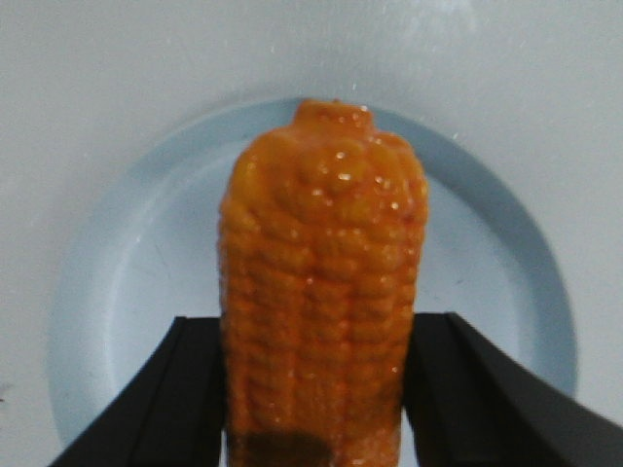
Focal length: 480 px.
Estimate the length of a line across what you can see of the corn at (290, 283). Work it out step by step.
True span ≈ 3.9 cm
Opposite edges: (220, 283), (414, 283)
Apparent span = 414 - 220 = 194 px
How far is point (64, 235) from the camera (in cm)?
18.9
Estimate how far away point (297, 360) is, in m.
0.09
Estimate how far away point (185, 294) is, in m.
0.18
